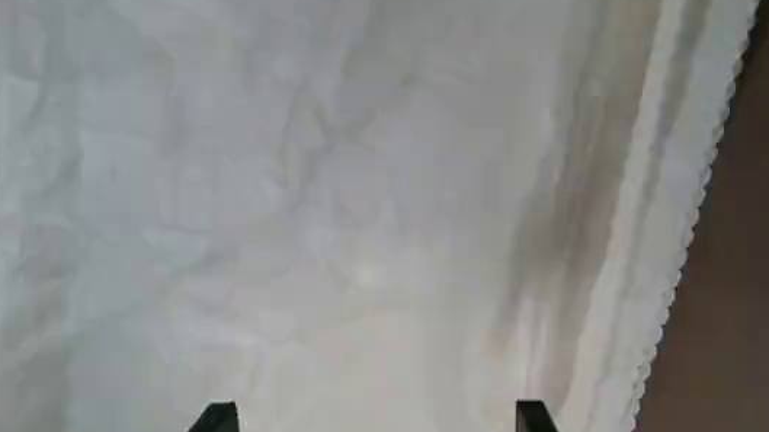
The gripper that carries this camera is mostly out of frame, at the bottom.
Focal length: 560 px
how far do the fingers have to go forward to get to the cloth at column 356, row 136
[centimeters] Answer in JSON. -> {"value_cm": 8.8}
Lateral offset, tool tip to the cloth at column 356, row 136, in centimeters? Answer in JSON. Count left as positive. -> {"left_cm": 1.5}
